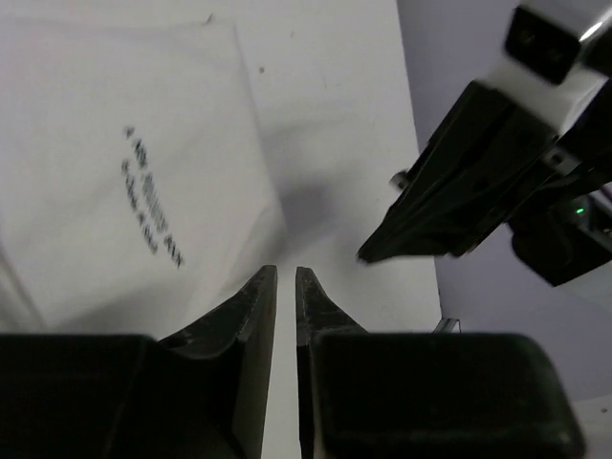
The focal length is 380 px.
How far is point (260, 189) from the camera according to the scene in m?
0.338

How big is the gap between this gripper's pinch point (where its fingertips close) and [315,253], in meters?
0.280

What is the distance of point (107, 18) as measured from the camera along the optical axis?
9.84 inches

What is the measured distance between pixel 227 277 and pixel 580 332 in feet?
2.382

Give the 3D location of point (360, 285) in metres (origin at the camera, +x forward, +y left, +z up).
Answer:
(0.508, -0.084, -0.071)

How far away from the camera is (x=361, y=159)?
0.516 meters

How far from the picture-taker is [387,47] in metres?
0.592

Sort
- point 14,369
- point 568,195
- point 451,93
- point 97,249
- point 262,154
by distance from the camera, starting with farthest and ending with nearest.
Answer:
point 451,93
point 262,154
point 568,195
point 97,249
point 14,369

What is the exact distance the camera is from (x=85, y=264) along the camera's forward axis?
0.665ft

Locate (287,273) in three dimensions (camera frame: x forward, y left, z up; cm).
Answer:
(38.9, 1.2, -4.1)

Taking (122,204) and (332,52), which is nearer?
(122,204)

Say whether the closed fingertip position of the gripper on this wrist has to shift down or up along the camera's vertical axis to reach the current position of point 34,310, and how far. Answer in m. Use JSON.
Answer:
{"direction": "down", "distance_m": 0.022}

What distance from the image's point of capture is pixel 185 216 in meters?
0.251

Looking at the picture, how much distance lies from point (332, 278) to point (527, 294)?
1.626ft

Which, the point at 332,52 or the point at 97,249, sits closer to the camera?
the point at 97,249

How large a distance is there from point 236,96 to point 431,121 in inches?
20.55

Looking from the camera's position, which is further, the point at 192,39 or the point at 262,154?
the point at 262,154

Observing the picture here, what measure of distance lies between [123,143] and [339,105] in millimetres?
315

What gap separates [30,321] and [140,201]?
0.085 m

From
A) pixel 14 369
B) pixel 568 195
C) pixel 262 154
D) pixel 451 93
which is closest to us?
pixel 14 369

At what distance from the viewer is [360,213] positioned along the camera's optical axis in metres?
0.511

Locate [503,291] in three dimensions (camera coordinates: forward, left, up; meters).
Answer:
(0.754, -0.414, -0.117)

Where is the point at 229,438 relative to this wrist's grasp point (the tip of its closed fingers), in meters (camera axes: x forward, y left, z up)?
(-0.076, 0.008, -0.024)

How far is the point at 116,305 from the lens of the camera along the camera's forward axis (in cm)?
21.8

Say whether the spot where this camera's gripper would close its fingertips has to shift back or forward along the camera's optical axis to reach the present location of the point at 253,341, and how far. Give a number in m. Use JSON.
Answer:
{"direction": "back", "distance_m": 0.054}

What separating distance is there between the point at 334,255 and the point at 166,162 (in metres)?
0.262

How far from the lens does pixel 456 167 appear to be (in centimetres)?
22.6
